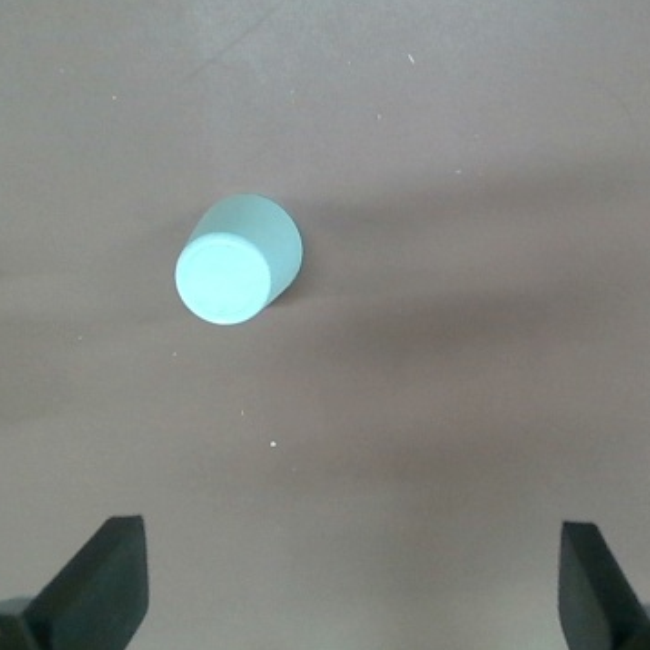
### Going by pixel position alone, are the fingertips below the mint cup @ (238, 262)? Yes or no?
yes

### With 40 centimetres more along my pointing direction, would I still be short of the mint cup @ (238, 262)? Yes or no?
no

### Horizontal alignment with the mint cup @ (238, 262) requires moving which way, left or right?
left

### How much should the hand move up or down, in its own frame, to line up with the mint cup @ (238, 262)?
4.3 centimetres up

